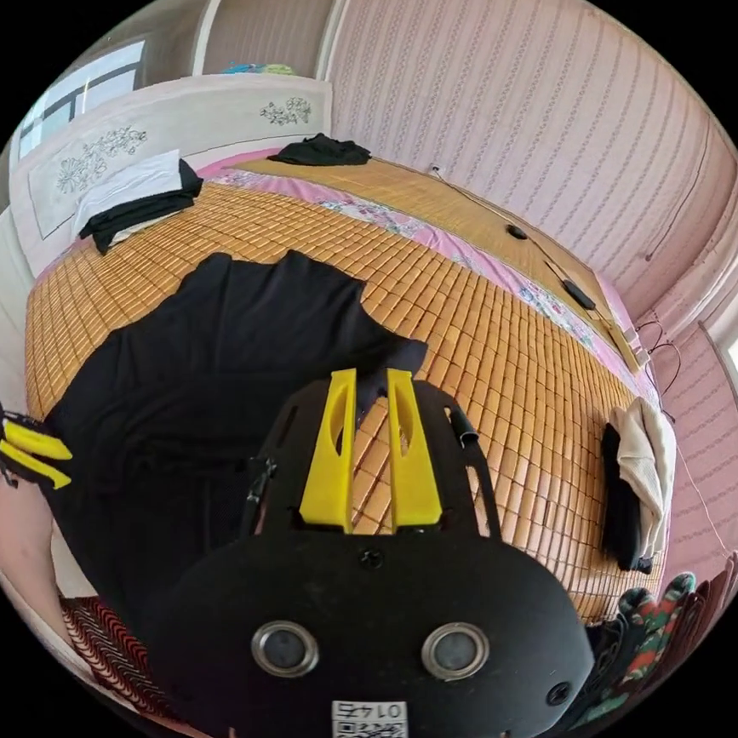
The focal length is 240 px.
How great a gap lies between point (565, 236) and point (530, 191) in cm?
38.7

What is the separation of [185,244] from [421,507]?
0.694m

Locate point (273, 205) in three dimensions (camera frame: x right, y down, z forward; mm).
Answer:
(-297, -507, 609)

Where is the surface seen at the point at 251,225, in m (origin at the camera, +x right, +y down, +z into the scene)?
(-0.310, -0.379, 0.521)

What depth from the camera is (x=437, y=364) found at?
0.368 m

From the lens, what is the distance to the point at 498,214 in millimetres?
1055

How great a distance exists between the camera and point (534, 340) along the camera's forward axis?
471 millimetres

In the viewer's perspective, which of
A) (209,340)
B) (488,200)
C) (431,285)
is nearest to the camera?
(209,340)

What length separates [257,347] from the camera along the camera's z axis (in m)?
0.326

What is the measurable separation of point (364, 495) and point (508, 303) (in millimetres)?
547

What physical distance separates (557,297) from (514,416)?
23.43 inches

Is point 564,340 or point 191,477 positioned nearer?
point 191,477

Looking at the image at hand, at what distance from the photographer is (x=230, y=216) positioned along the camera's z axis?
540mm

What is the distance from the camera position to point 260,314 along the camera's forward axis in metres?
0.359

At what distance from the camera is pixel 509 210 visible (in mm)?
1239

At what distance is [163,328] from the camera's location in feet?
1.001

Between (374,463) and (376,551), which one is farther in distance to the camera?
(374,463)

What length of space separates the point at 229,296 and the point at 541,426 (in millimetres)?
588

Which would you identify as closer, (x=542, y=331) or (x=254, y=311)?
(x=254, y=311)

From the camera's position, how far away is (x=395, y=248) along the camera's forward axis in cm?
55.5

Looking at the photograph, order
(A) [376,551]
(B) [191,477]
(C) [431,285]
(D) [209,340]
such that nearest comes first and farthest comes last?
(A) [376,551] → (B) [191,477] → (D) [209,340] → (C) [431,285]

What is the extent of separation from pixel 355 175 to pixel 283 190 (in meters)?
0.430

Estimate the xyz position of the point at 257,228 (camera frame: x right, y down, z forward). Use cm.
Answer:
(-28.6, -35.9, 51.4)
